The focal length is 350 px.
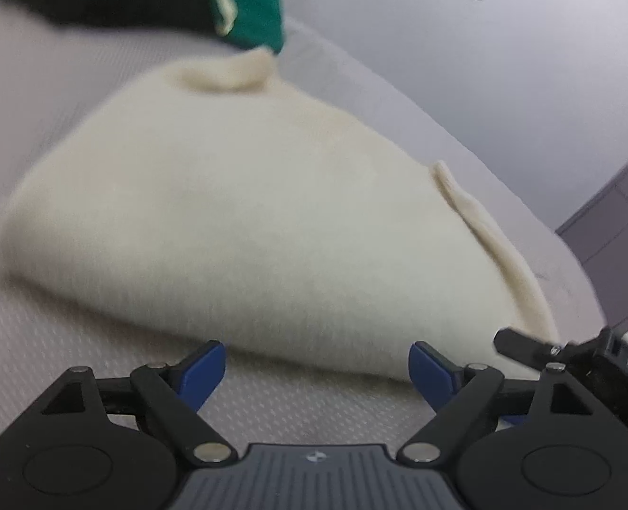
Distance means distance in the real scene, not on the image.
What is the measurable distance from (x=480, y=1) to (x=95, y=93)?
5.559ft

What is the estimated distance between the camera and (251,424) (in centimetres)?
17.3

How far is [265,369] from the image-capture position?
19.9 centimetres

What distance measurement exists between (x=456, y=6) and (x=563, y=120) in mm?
808

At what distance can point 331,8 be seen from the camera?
4.576 ft

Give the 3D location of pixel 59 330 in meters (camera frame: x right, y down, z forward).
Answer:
(-0.134, 0.039, 0.146)

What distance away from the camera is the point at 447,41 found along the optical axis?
53.48 inches

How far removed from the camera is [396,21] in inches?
53.72

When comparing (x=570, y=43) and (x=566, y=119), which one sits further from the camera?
(x=566, y=119)

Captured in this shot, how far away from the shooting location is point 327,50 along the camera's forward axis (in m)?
0.781

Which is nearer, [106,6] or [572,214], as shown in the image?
[106,6]

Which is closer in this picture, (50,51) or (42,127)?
(42,127)

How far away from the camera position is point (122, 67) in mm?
326

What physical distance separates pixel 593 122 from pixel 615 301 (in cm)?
94.9

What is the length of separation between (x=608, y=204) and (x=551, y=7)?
1142 mm

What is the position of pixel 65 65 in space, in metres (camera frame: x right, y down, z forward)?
(-0.283, -0.216, 0.279)

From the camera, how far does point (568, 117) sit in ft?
4.515
